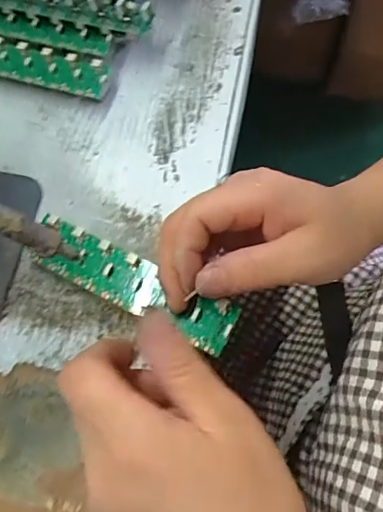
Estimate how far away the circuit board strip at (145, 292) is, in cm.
27.3
